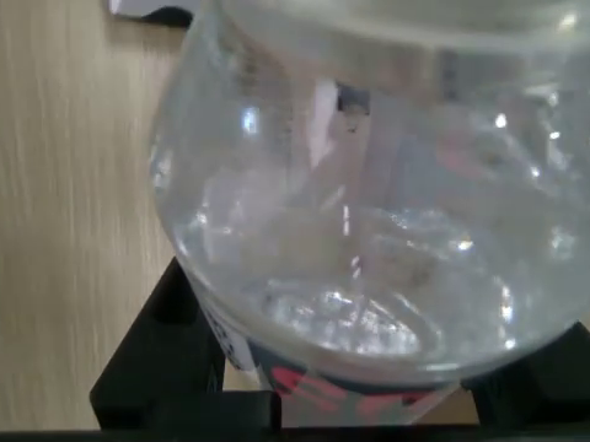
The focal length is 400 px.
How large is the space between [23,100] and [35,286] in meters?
0.160

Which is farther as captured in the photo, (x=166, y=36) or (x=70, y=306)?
(x=166, y=36)

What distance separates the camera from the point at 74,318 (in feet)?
1.116

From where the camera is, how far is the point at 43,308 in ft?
1.080

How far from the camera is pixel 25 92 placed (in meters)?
0.342

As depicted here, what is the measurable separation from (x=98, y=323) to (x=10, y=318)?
0.213 feet

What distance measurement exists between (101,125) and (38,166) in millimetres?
66

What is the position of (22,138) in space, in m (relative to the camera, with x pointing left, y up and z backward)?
(0.230, 0.070, -0.337)

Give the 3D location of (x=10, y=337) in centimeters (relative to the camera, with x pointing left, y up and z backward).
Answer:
(22.5, -9.2, -31.5)

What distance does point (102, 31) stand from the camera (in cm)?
38.6

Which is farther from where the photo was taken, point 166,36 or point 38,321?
point 166,36

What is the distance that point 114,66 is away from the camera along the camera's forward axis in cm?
38.8

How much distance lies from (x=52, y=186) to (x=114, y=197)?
0.051 metres

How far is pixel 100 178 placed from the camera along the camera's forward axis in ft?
1.203

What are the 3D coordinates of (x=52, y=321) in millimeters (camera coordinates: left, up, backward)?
(201, -83, -331)

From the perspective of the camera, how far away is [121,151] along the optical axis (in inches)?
14.97

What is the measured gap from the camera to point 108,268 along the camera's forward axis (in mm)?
360

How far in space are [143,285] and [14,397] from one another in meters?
0.127

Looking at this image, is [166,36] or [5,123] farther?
[166,36]

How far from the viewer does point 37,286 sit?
329mm

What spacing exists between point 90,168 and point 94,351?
0.162m
